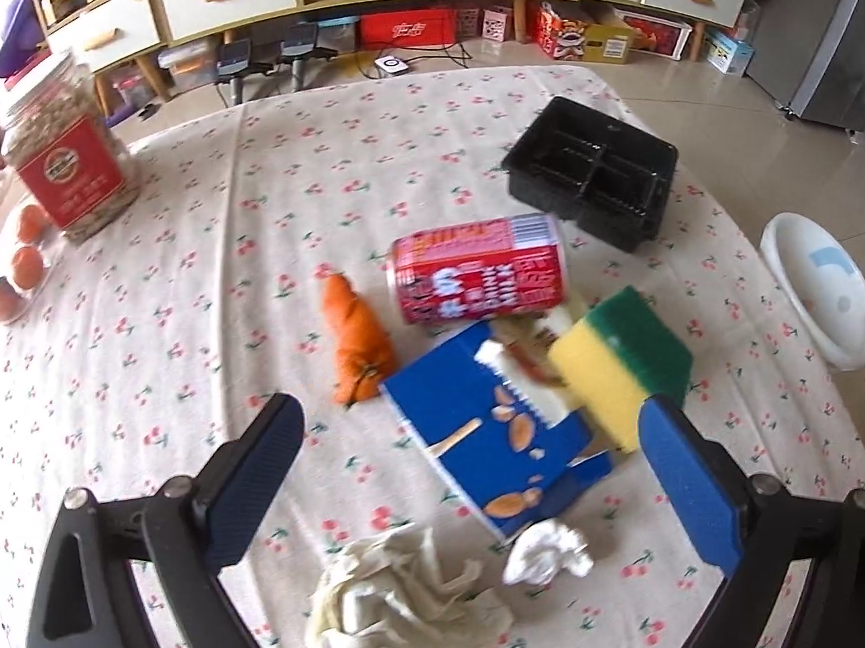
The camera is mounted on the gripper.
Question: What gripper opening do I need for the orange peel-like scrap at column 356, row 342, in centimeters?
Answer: The estimated width of the orange peel-like scrap at column 356, row 342 is 3.0 centimeters.

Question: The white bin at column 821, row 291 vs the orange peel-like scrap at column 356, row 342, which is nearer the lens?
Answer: Comparing the white bin at column 821, row 291 with the orange peel-like scrap at column 356, row 342, the nearer to the camera is the orange peel-like scrap.

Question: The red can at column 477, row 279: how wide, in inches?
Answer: The estimated width of the red can at column 477, row 279 is 1.9 inches.

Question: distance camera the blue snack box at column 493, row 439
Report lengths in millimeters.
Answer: Along the camera's viewing axis, the blue snack box at column 493, row 439 is 183 millimeters out.

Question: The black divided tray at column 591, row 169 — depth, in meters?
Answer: From where the picture was taken, the black divided tray at column 591, row 169 is about 0.281 meters away.

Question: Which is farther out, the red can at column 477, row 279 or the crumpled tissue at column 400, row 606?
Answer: For the red can at column 477, row 279 versus the crumpled tissue at column 400, row 606, the deeper object is the red can.

